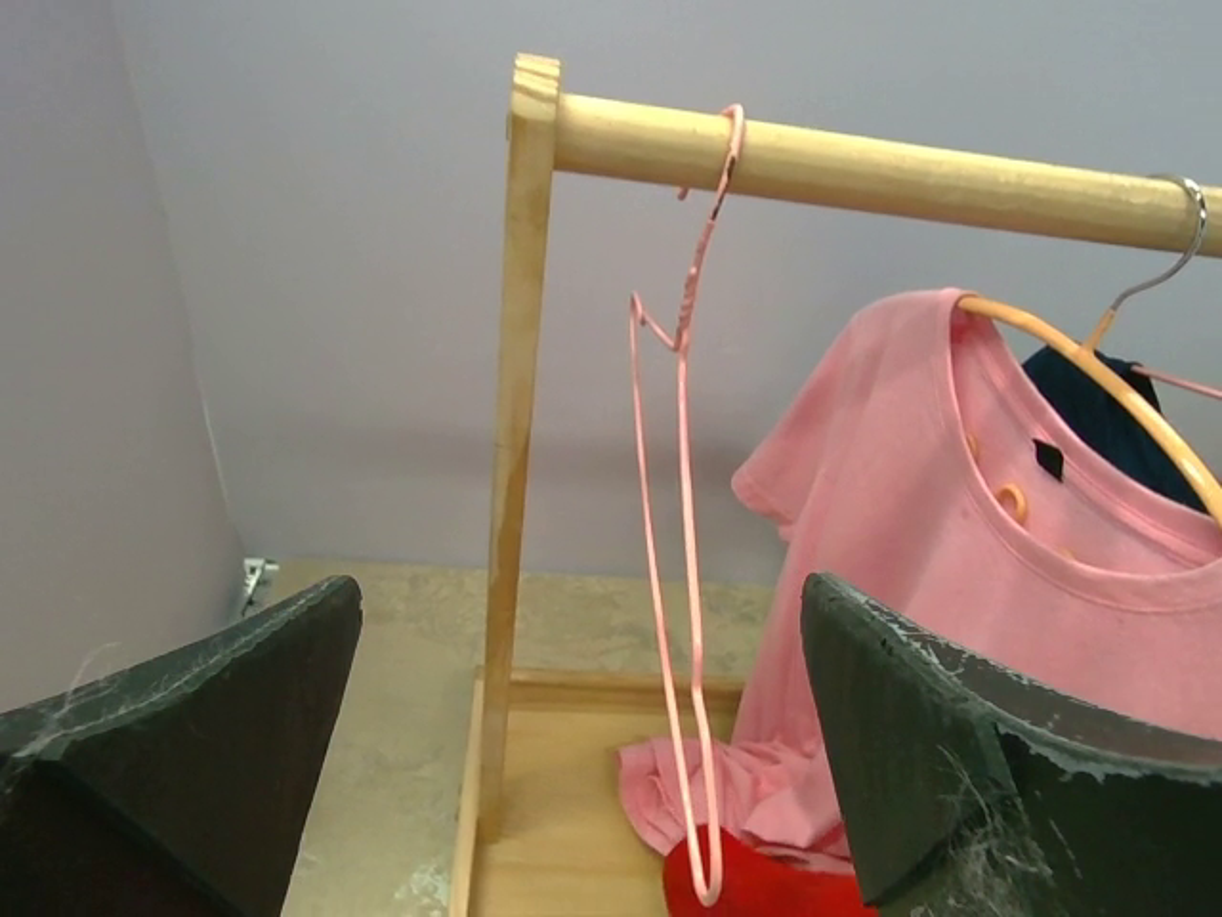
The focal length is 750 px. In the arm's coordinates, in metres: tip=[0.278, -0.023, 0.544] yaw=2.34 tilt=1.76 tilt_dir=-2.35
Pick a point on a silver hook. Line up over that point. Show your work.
Silver hook: pixel (1190, 186)
Going straight down, the gripper lands: below the picture
Gap right in the picture ≈ 0.242 m
Gap up in the picture ≈ 0.207 m
Picture right, in the arm's axes = (cos(yaw), sin(yaw)) = (cos(2.34), sin(2.34)) = (-0.696, 0.718)
Picture up, in the arm's axes = (-sin(yaw), cos(yaw)) = (-0.718, -0.696)
Move = gap right × picture right + gap up × picture up = 0.242 × (-0.696, 0.718) + 0.207 × (-0.718, -0.696) = (-0.317, 0.030) m
New position = tip + move = (0.278, -0.023) + (-0.317, 0.030) = (-0.039, 0.007) m
Distance to move = √((-0.317)² + 0.030²) = 0.318 m
Lined up to begin with (within 0.02 m)? 0.318 ≥ 0.02, so no
